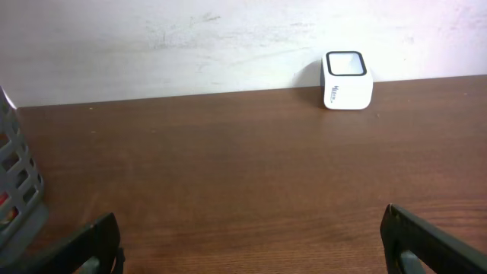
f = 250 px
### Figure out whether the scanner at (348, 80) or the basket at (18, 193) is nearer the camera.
the basket

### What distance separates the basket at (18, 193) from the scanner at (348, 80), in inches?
approx. 20.3 inches

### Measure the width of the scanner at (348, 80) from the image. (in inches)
approx. 3.6 inches

